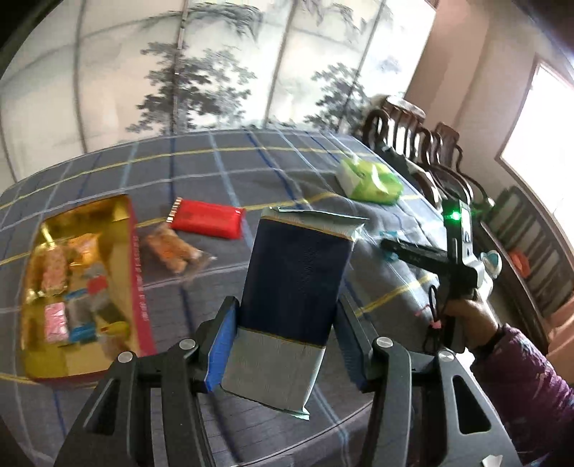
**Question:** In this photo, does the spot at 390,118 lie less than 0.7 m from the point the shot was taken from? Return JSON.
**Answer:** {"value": false}

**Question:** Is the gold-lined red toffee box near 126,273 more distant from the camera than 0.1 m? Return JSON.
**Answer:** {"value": true}

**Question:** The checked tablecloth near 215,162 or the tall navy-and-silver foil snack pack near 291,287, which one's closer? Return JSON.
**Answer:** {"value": "tall navy-and-silver foil snack pack"}

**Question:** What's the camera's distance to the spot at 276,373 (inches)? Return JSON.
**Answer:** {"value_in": 3.7}

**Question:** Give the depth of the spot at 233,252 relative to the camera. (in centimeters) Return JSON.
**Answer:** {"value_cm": 28.6}

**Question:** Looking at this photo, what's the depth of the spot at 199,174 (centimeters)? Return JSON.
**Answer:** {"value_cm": 38.5}

